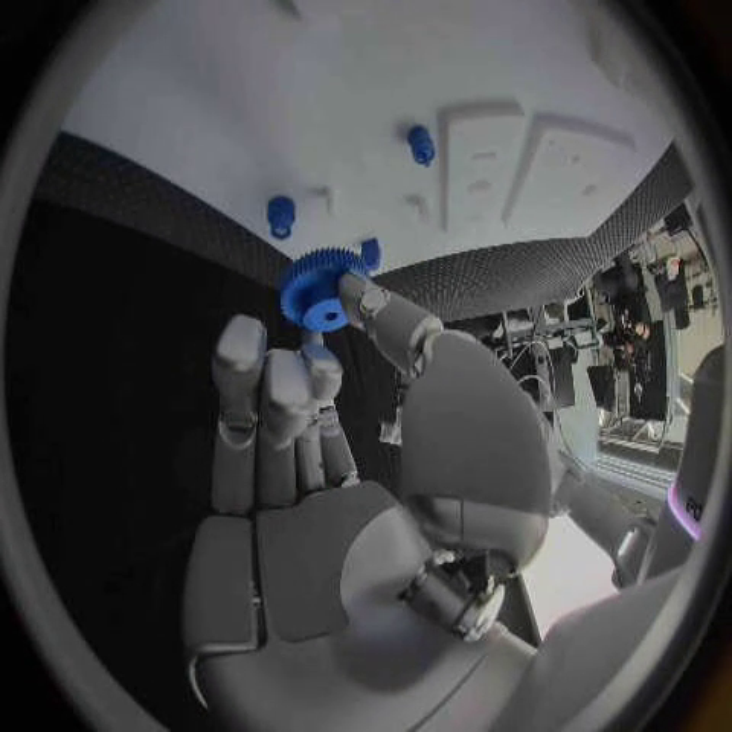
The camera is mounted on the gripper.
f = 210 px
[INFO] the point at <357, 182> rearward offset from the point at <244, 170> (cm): 3
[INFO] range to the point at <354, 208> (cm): 15
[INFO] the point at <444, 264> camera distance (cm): 27
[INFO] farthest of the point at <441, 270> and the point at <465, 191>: point at <441, 270>
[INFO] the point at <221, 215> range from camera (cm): 13
